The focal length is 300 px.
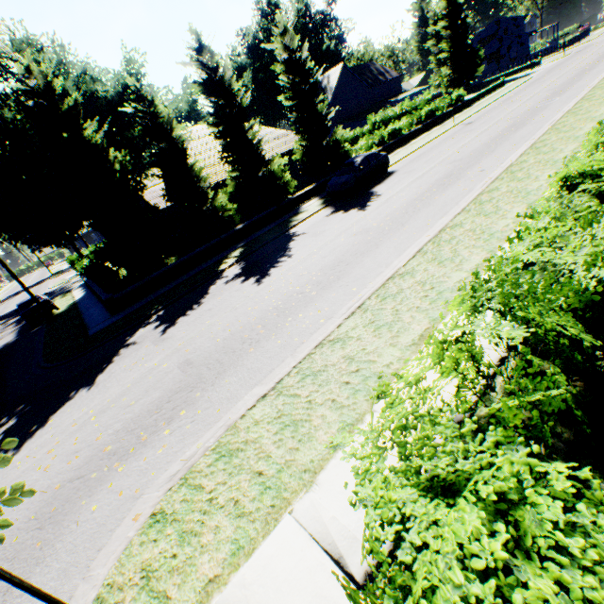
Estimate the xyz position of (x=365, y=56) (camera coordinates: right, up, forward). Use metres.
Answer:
(12.46, 48.08, 59.06)

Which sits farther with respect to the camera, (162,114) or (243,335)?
(162,114)

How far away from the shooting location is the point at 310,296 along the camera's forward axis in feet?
28.1

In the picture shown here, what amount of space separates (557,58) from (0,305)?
8647 centimetres

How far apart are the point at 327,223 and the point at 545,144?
905cm

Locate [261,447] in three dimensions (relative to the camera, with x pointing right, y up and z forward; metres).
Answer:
(-0.61, -2.22, 4.59)

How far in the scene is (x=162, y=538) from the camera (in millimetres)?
3953

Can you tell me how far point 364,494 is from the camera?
6.40ft

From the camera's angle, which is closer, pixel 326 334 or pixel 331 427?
pixel 331 427

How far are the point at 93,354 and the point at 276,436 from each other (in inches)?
384

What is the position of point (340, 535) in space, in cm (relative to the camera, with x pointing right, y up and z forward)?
(41, -250, 323)

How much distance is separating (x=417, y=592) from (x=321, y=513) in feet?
7.81

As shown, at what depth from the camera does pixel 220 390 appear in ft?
21.1

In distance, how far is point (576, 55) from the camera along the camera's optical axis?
37781 millimetres

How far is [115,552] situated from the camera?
4031mm

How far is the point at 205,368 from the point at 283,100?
20.9m

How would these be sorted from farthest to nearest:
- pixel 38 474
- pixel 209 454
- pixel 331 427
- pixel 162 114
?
pixel 162 114
pixel 38 474
pixel 209 454
pixel 331 427

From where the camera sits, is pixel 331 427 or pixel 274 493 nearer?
pixel 274 493

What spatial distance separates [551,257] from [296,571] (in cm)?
420

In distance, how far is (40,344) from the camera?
15.5m

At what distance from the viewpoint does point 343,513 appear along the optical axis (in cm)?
340

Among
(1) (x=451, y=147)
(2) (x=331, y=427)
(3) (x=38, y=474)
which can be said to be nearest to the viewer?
(2) (x=331, y=427)

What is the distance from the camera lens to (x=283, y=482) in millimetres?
3982
